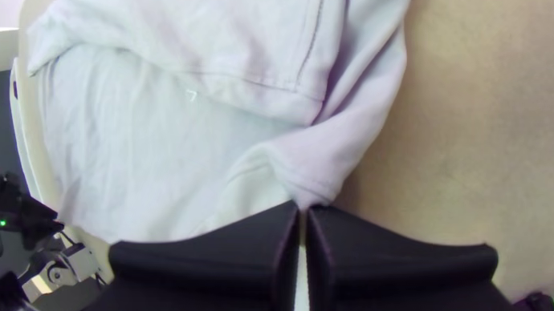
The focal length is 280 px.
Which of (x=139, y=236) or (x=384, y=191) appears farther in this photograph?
(x=139, y=236)

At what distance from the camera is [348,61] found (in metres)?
0.115

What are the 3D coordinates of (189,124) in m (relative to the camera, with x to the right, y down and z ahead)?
(-0.065, -0.022, 0.196)

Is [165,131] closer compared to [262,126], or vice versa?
[262,126]

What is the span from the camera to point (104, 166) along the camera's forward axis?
0.284 meters

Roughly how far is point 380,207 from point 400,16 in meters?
0.104

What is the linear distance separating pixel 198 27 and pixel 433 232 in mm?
184

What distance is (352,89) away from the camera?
0.117 metres

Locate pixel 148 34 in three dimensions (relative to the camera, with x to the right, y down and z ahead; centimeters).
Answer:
(-8.7, -7.8, 15.6)

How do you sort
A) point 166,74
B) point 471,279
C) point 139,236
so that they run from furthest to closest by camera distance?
point 139,236
point 166,74
point 471,279

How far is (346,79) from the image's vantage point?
11.5 centimetres

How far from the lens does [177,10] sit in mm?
147

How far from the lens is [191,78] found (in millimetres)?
159

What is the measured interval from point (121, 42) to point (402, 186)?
22.6 cm

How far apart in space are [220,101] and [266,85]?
5.2 centimetres

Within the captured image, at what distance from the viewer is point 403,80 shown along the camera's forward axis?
4.86 inches

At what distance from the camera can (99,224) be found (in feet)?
1.050

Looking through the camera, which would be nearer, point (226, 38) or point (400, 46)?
point (400, 46)

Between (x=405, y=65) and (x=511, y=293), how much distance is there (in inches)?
6.93

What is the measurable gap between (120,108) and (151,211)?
104 millimetres

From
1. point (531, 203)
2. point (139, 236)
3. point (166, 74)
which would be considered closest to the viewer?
point (531, 203)

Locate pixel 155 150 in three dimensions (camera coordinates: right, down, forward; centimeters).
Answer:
(-10.6, -0.3, 22.5)

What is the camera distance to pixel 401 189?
14.0 centimetres
